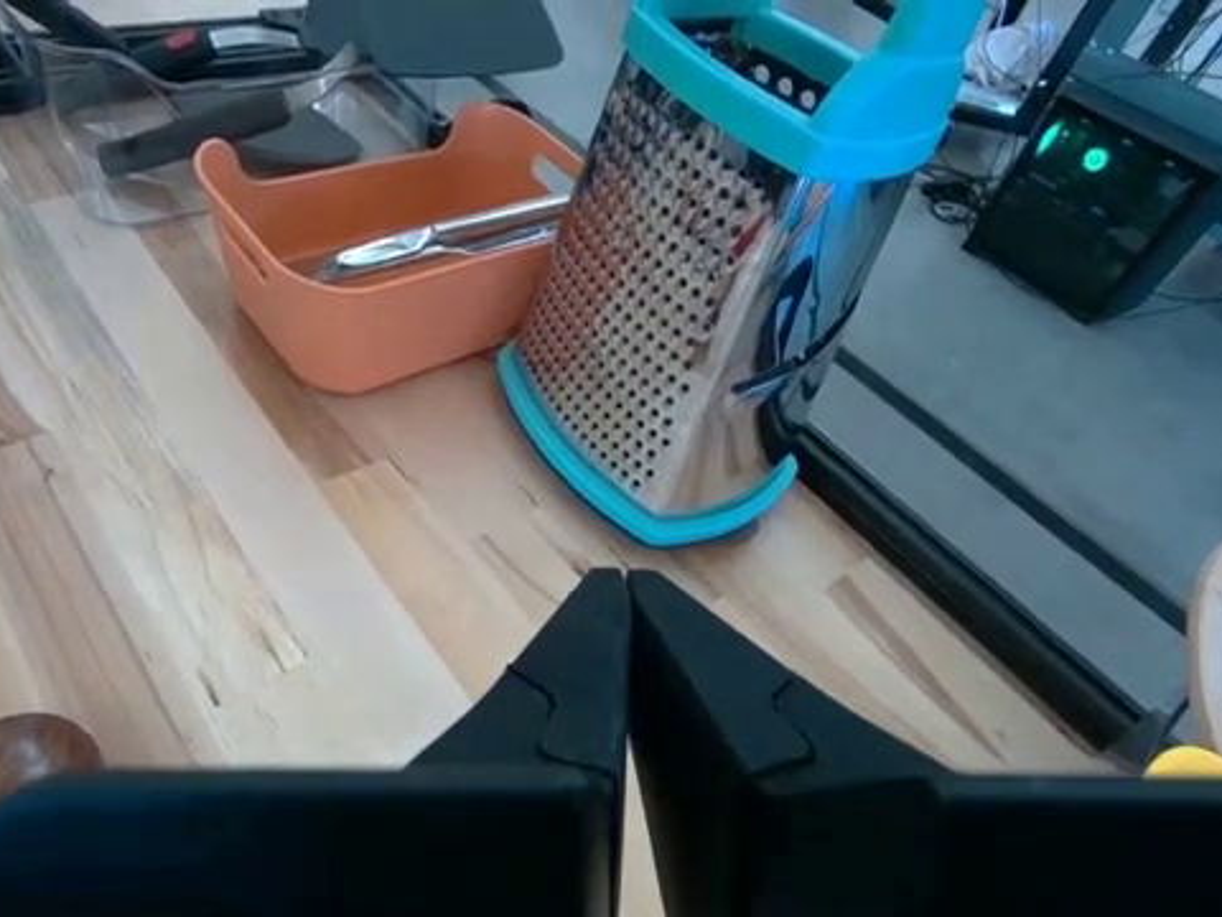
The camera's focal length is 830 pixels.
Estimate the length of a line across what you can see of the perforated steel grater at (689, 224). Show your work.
Physical size ≈ 12.6 cm
Endpoints: (578, 182), (859, 289)
Size in the image = √((859 - 578)² + (289 - 182)²) = 301 px
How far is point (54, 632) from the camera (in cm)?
31.5
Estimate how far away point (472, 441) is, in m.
0.427
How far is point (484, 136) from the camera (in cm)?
51.1
